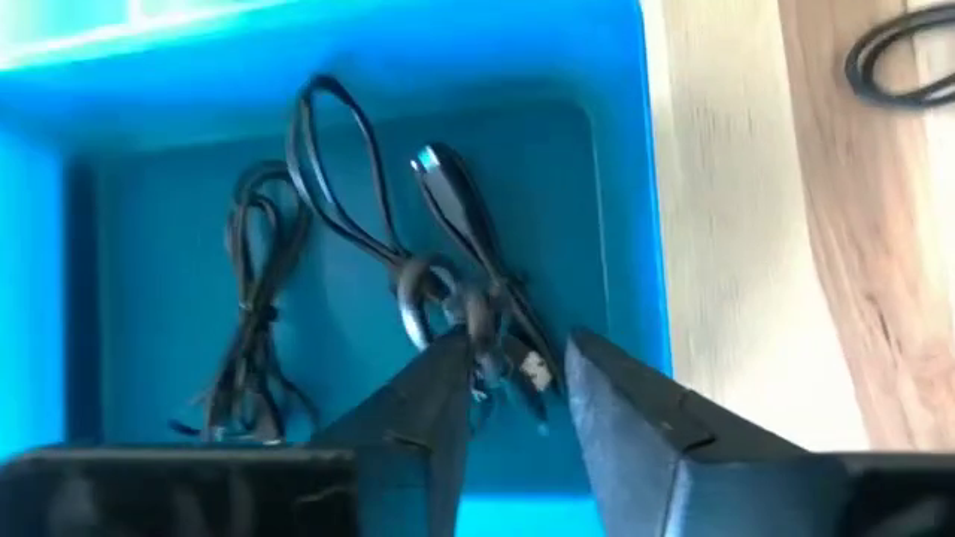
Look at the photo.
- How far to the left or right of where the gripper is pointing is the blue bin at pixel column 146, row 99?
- Left: 0.139 m.
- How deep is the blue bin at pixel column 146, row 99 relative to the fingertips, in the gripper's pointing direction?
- 0.099 m.
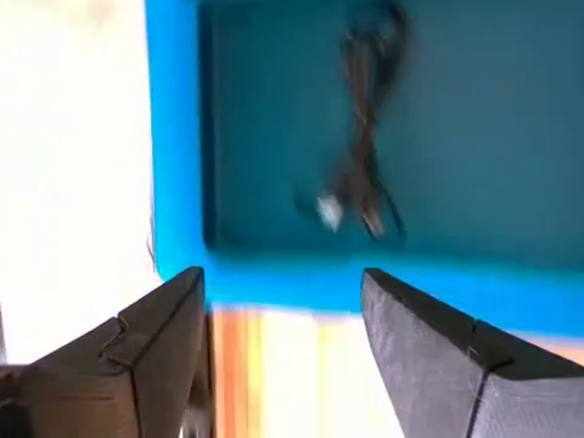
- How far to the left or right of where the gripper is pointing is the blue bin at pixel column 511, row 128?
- Right: 0.124 m.
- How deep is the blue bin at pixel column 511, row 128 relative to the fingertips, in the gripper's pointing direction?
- 0.114 m.
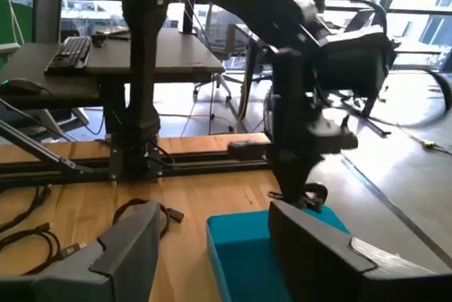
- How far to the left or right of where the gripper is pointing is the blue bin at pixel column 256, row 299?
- Right: 0.096 m.
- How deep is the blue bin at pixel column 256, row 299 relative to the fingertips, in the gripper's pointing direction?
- 0.273 m.
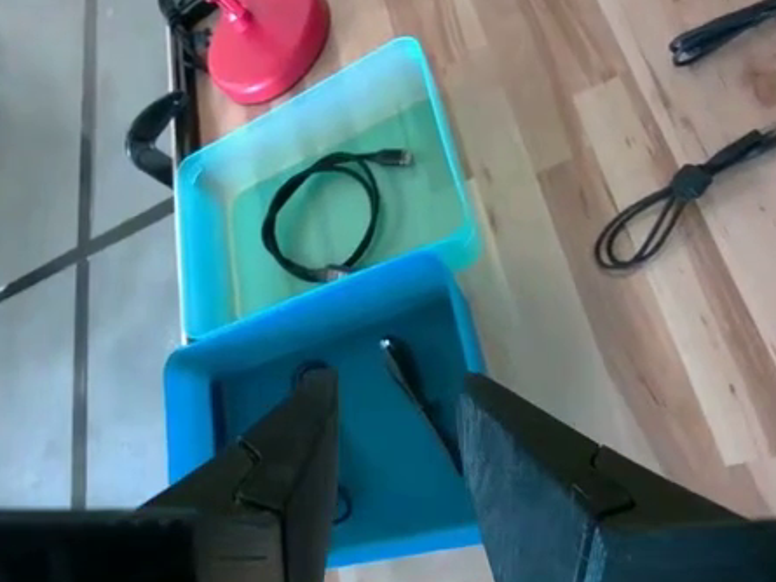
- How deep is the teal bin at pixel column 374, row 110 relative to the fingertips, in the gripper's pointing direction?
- 0.446 m.
